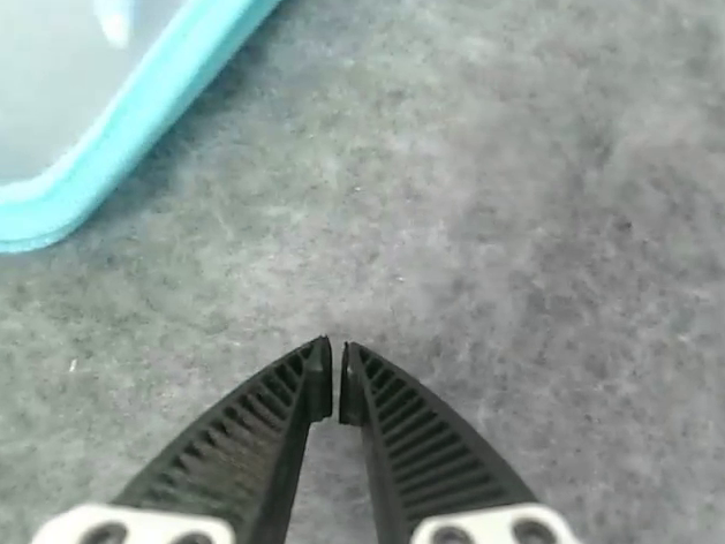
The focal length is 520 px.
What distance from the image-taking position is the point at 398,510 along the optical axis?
0.263 feet

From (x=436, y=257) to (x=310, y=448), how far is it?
5.9cm

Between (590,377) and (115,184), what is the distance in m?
0.130

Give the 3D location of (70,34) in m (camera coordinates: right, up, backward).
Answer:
(-0.075, 0.061, -0.136)

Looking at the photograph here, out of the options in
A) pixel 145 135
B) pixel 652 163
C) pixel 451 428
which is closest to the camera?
pixel 451 428

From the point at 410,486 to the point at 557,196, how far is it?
0.298ft

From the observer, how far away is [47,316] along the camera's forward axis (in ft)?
0.431

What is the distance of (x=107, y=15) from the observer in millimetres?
137

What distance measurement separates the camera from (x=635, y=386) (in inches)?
5.43

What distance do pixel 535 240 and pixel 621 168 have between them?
32 mm

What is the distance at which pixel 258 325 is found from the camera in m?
0.134

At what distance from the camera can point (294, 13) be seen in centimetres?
14.1

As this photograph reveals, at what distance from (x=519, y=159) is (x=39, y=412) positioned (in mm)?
138

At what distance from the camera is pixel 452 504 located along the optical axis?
0.265 feet

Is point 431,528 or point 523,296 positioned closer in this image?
point 431,528

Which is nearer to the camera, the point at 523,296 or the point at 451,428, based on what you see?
the point at 451,428

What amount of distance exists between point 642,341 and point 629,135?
0.187ft

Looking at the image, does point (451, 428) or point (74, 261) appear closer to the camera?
point (451, 428)

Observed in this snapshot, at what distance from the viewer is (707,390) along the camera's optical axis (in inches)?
5.48

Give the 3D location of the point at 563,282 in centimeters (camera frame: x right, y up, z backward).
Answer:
(5.4, -0.3, -13.9)

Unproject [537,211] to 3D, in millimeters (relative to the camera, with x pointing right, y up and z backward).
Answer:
(47, 16, -140)

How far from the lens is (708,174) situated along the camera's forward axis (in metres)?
0.144

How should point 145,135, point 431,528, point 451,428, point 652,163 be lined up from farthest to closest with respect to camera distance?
point 652,163 > point 145,135 > point 451,428 > point 431,528
